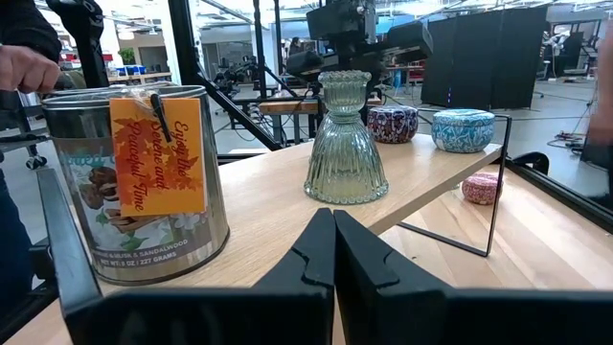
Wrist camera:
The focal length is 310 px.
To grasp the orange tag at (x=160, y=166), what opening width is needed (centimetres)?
3.4 cm
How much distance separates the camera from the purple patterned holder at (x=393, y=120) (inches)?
15.3 in
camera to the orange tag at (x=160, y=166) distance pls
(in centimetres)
13.0 cm
